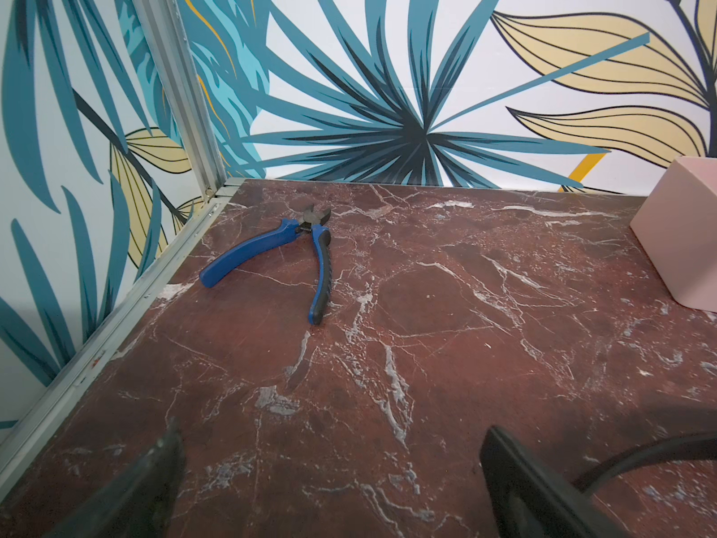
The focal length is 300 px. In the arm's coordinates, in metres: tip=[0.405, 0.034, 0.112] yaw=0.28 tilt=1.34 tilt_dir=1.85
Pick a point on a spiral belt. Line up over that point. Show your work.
Spiral belt: at (672, 446)
Going straight down, the gripper lands at: (335, 522)
Error right in the picture ≈ 0.194 m
Error up in the picture ≈ 0.030 m
Picture right, in the arm's axes = (cos(yaw), sin(yaw)) = (cos(0.28), sin(0.28)) = (0.961, 0.276)
Picture up, in the arm's axes = (-sin(yaw), cos(yaw)) = (-0.276, 0.961)
Move = error right × picture right + error up × picture up = 0.194 × (0.961, 0.276) + 0.030 × (-0.276, 0.961) = (0.178, 0.082) m
New position = tip + move = (0.405, 0.034) + (0.178, 0.082) = (0.583, 0.116) m
Distance to move = √(0.178² + 0.082²) = 0.196 m
Lined up before moving (within 0.02 m)? 0.196 ≥ 0.02, so no
